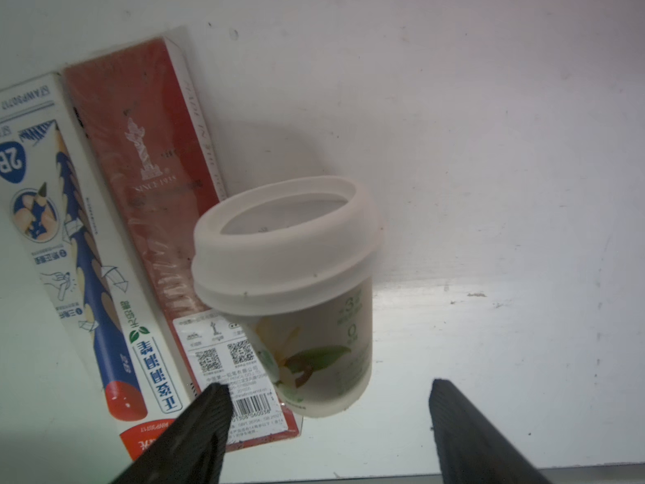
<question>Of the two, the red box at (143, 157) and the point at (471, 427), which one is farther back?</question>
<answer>red box at (143, 157)</answer>
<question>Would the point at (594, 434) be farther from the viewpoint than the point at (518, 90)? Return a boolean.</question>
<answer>True</answer>
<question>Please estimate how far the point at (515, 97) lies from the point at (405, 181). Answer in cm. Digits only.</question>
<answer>6.0</answer>
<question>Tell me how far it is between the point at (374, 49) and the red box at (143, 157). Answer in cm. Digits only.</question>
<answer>11.1</answer>
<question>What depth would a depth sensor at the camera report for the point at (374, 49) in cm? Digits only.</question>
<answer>12.1</answer>
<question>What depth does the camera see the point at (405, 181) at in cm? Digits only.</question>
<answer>13.4</answer>
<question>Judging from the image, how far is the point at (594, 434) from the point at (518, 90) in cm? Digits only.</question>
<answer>20.0</answer>
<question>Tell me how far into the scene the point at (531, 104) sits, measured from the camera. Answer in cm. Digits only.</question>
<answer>12.3</answer>
